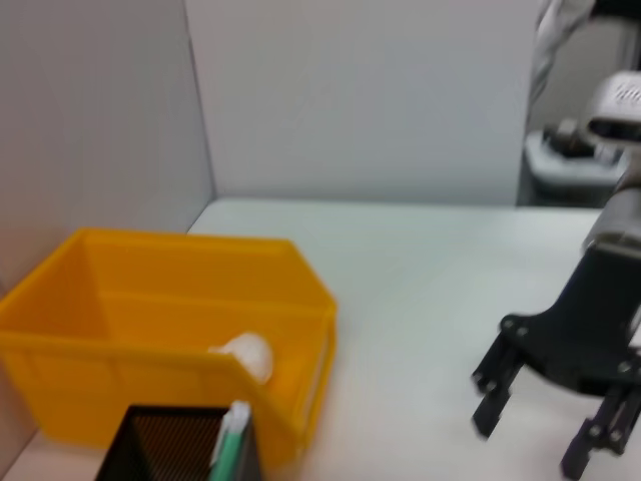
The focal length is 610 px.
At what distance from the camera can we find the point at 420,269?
0.65m

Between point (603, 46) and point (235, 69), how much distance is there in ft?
6.74

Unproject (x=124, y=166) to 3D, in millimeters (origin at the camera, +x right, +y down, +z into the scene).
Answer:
(-185, -75, 602)

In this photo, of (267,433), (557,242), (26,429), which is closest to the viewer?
(267,433)

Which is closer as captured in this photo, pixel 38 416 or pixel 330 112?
pixel 38 416

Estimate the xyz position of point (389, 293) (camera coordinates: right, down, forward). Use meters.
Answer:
(0.076, 0.050, 0.615)

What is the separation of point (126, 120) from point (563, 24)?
1468mm

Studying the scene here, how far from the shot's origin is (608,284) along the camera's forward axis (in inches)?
14.31

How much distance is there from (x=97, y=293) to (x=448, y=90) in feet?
1.52

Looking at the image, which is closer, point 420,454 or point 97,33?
point 420,454

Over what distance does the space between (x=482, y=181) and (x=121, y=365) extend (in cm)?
54.7

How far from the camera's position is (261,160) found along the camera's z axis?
81.1 cm

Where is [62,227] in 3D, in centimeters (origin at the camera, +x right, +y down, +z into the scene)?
(-20.7, -1.3, 50.7)

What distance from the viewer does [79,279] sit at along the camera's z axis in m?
0.50

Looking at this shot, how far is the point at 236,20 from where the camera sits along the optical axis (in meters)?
0.72

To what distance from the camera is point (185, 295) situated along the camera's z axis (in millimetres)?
516

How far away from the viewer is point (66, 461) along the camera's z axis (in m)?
0.46

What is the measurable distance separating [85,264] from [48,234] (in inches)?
1.50

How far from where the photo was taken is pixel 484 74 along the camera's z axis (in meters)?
0.72

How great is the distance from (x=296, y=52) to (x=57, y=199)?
1.168ft

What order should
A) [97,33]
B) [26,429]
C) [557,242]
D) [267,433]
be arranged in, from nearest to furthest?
[267,433] < [26,429] < [97,33] < [557,242]

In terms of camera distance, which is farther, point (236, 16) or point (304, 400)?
point (236, 16)

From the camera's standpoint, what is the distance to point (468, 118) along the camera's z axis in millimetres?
750
